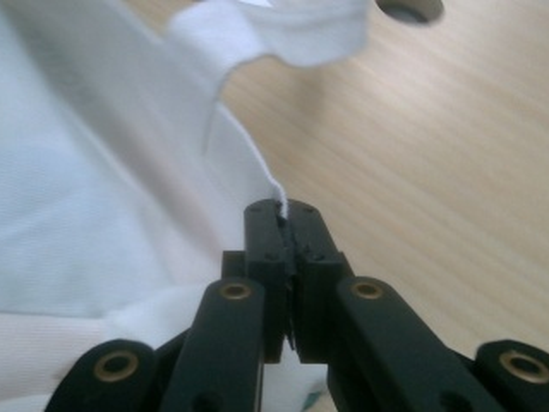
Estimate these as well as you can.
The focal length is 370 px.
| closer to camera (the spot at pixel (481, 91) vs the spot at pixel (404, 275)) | The spot at pixel (404, 275). |
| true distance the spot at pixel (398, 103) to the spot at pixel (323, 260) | 18.7 centimeters. |
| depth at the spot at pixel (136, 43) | 16.8 centimeters. |
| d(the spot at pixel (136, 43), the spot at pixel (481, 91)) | 21.3 centimeters. |
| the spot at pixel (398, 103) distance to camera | 23.7 centimeters. |
